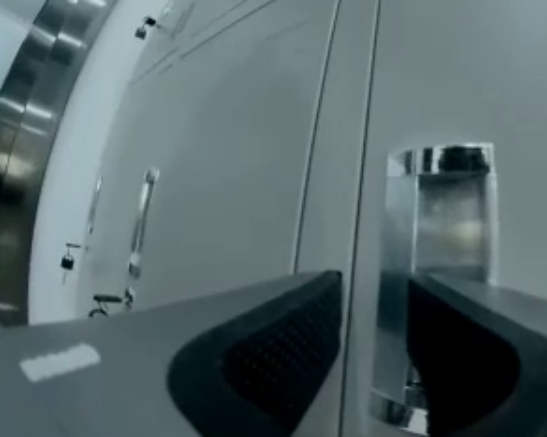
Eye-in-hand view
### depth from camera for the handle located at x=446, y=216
Approx. 10.0 cm.

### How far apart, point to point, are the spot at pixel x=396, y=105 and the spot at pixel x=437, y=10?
Approx. 5.9 cm.

